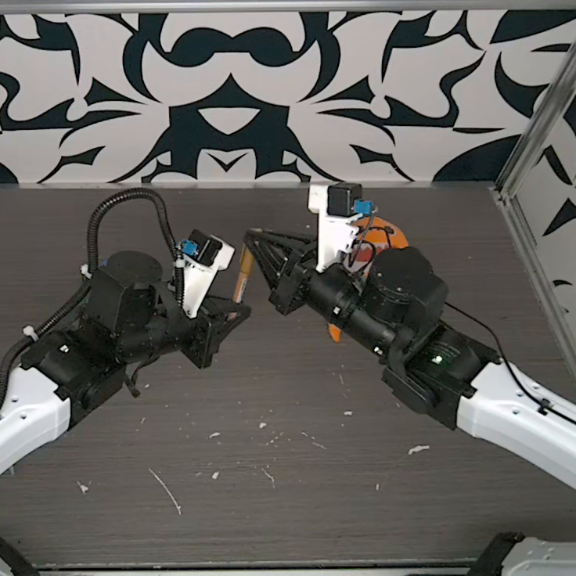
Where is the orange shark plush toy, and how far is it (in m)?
(378, 234), 1.043 m
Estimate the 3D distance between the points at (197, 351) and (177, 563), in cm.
32.8
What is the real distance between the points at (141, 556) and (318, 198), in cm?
53.6
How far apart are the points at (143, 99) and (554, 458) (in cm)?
90.5
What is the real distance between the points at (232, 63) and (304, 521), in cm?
76.7
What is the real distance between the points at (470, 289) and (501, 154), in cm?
31.9
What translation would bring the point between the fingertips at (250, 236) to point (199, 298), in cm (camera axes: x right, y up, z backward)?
-5.9, -7.0, 4.4
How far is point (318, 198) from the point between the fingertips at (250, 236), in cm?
11.5
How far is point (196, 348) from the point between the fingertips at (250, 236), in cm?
14.6
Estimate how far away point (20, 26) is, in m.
1.017
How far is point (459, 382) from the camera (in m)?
0.538
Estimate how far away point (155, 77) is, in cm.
110.5
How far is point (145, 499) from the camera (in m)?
0.848
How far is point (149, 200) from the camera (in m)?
0.571
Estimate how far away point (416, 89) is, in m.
1.139
